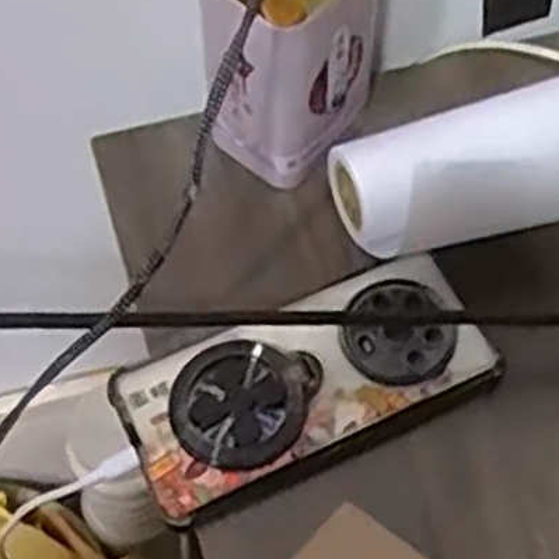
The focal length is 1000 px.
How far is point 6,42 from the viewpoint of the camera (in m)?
0.487

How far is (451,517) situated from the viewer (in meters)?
0.424

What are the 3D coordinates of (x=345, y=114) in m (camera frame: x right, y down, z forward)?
(0.033, -0.083, 0.499)

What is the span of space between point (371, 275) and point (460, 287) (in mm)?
44

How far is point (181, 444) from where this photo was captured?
1.426 ft

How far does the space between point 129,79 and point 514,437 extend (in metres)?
0.285

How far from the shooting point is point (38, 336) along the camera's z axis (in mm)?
728

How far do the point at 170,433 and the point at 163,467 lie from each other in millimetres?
16

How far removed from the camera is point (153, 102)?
1.901 ft

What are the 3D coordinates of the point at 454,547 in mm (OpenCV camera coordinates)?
(74, 112, 417)

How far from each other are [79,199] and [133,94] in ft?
0.276

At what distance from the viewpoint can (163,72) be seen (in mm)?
565

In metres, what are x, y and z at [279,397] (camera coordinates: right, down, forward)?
(0.000, 0.051, 0.438)

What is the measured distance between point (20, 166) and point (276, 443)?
24.7cm

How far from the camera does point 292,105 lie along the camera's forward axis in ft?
1.526

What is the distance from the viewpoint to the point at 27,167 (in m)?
0.581

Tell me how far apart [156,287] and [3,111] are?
0.468 ft

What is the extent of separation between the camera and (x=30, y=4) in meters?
0.470
